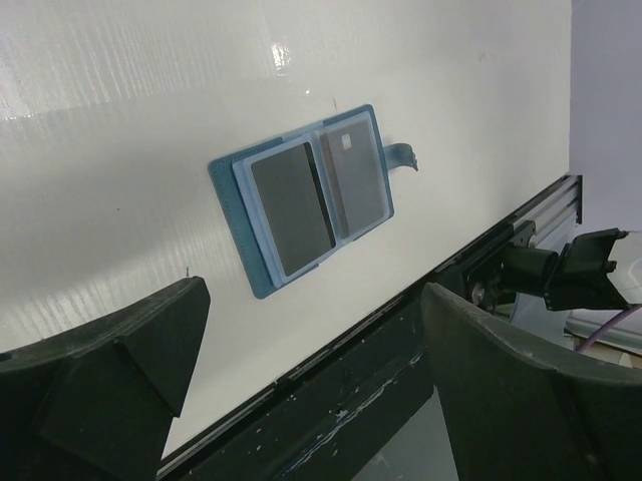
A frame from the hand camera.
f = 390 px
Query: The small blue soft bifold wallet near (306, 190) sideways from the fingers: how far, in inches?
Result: 0.4 inches to the left
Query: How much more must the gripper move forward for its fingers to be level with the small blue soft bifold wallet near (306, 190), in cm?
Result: 13.0 centimetres
